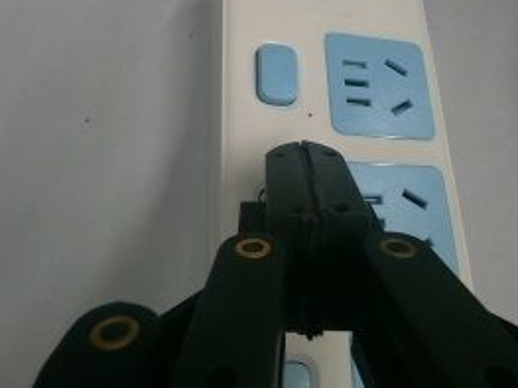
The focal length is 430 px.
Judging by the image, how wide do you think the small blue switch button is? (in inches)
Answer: 0.5 inches
